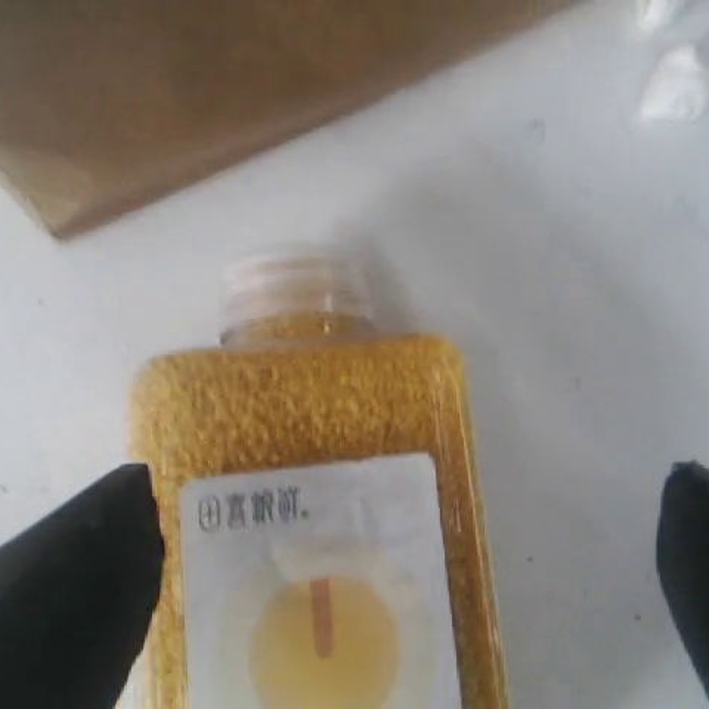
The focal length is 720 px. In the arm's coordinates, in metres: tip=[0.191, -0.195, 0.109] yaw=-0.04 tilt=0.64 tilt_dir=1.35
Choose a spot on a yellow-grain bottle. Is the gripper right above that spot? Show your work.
Yellow-grain bottle: at (309, 429)
Where the gripper would land: (382, 517)
Error right in the image ≈ -0.017 m
Error up in the image ≈ 0.019 m
Image right, in the arm's axes = (cos(yaw), sin(yaw)) = (cos(-0.04), sin(-0.04)) = (0.999, -0.040)
Image up, in the arm's axes = (-sin(yaw), cos(yaw)) = (0.040, 0.999)
Move = error right · image right + error up · image up = -0.017 · (0.999, -0.040) + 0.019 · (0.040, 0.999) = (-0.016, 0.020) m
New position = tip + move = (0.191, -0.195) + (-0.016, 0.020) = (0.175, -0.175) m
Distance to move = √((-0.016)² + 0.020²) = 0.026 m
Lined up (within 0.02 m)? 0.026 ≥ 0.02, so no
